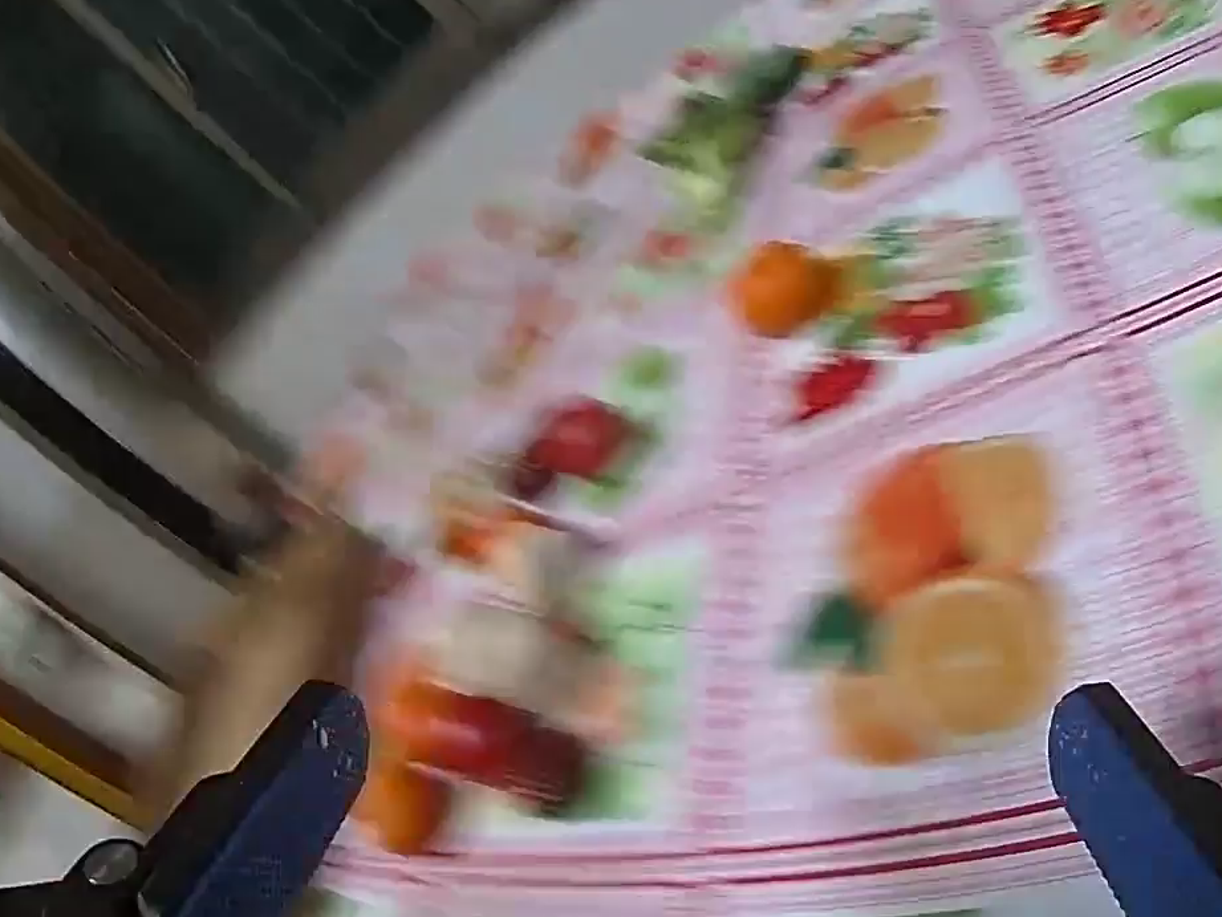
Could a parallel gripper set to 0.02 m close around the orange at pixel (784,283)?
no
